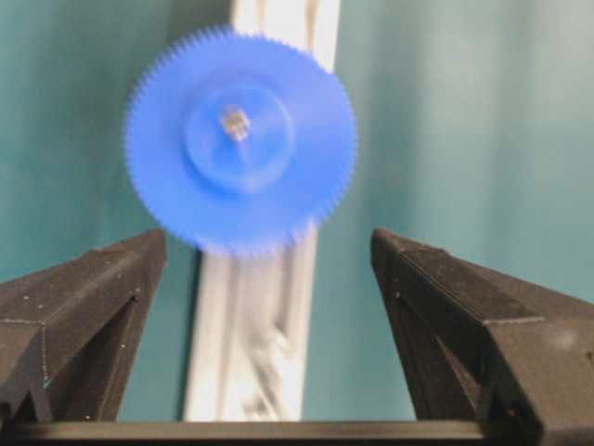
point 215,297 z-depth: 12.3 inches.
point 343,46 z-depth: 13.7 inches.
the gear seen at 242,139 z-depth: 11.1 inches.
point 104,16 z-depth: 13.8 inches.
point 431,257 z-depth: 5.2 inches.
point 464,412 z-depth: 4.7 inches.
